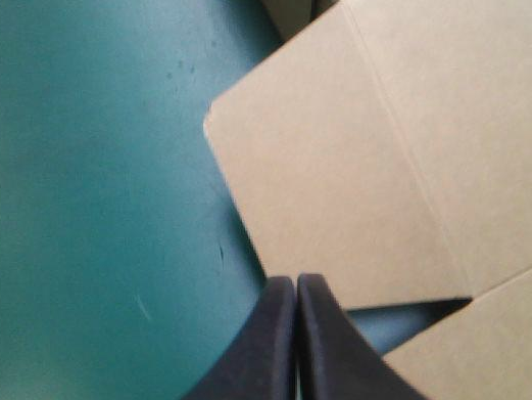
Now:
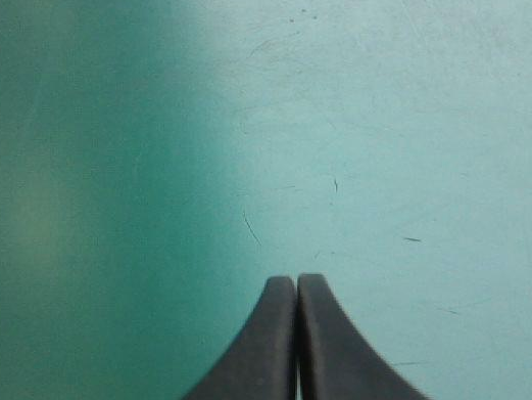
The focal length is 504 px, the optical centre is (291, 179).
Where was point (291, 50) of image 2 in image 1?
[166, 111]
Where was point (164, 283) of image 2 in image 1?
[61, 379]
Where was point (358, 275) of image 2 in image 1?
hidden
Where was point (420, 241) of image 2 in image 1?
hidden
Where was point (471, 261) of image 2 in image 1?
hidden
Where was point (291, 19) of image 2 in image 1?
[164, 74]
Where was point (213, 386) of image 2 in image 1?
on the gripper
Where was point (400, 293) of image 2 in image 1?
hidden
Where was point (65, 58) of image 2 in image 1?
out of view
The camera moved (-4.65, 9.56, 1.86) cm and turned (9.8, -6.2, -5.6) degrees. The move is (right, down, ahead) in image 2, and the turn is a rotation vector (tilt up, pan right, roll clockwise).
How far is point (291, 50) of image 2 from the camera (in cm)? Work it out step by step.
Same point in image 1: (166, 111)
Lens distortion: small
Without the rotation = (166, 111) rotated by (-9.8, 6.2, 5.6) degrees = (226, 189)
Disparity in y = 189 - 50 = 139 px
Pixels from centre = 189 - 179 = 10 px
Depth = (focal length * move down - pixels from centre * move ahead) / disparity = (504 * 9.56 - 10 * 1.86) / 139 = (4818.24 - 18.6) / 139 = 4799.64 / 139 = 34.5 cm
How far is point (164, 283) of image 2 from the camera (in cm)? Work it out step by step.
Same point in image 1: (61, 379)
Lens distortion: small
Without the rotation = (61, 379) rotated by (-9.8, 6.2, 5.6) degrees = (85, 452)
Disparity in y = 452 - 283 = 169 px
Pixels from centre = 452 - 179 = 273 px
Depth = (focal length * move down - pixels from centre * move ahead) / disparity = (504 * 9.56 - 273 * 1.86) / 169 = (4818.24 - 507.78) / 169 = 4310.46 / 169 = 25.5 cm
